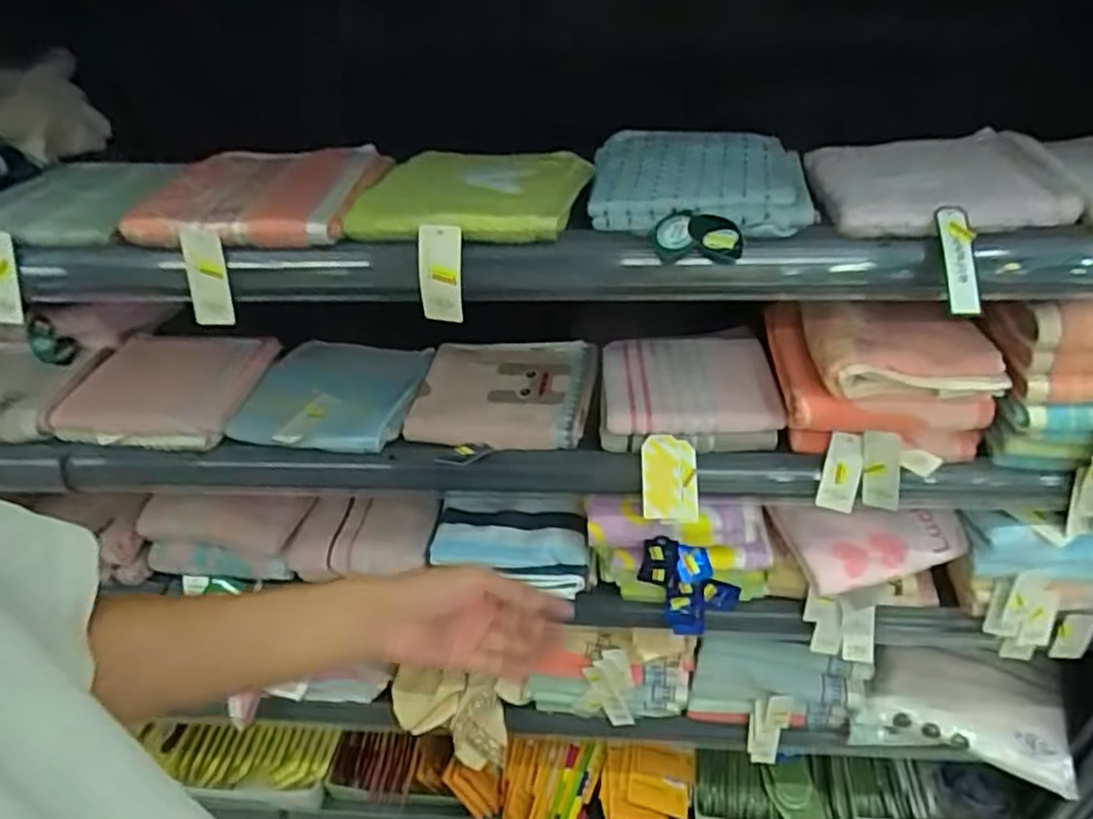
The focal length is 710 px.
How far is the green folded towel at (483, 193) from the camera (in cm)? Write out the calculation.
Endpoints: (357, 198), (577, 198)
Real size ≈ 19.4 cm
Apparent size = 577 − 357 = 220 px
Distance = focal length × real size ÷ apparent size = 710 × 19.4 ÷ 220 = 62.6 cm
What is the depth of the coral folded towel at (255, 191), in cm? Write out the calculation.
Endpoints: (119, 233), (392, 162)
Real size ≈ 25.7 cm
Apparent size = √((392 − 119)² + (233 − 162)²) = 282 px
Distance = focal length × real size ÷ apparent size = 710 × 25.7 ÷ 282 = 64.7 cm
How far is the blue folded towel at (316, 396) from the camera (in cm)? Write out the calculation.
Endpoints: (225, 436), (432, 352)
Real size ≈ 25.9 cm
Apparent size = √((432 − 225)² + (436 − 352)²) = 223 px
Distance = focal length × real size ÷ apparent size = 710 × 25.9 ÷ 223 = 82.5 cm
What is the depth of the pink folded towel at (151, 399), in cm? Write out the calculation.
Endpoints: (49, 426), (279, 345)
Real size ≈ 28.5 cm
Apparent size = √((279 − 49)² + (426 − 345)²) = 244 px
Distance = focal length × real size ÷ apparent size = 710 × 28.5 ÷ 244 = 82.9 cm
